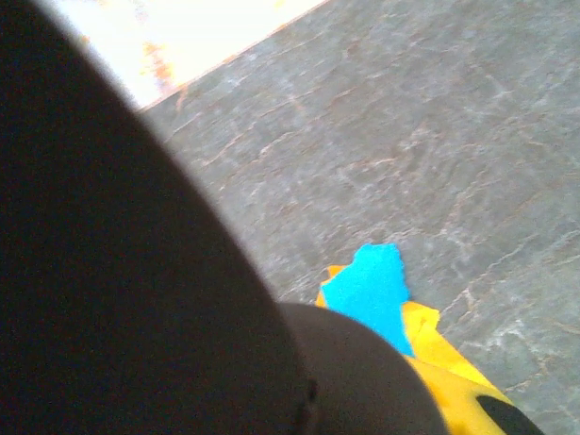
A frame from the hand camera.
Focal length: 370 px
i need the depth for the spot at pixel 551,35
0.276 m from the camera.
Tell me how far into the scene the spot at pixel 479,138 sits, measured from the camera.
I'd estimate 0.269 m.
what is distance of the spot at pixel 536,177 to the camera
The depth is 0.242 m.
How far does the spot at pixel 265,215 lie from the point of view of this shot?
I'd say 0.325 m.
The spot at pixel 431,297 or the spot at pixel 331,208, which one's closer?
The spot at pixel 431,297 is closer.
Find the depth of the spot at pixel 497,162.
Estimated at 0.257 m.
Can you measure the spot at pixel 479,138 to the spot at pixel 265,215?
They're about 0.181 m apart.
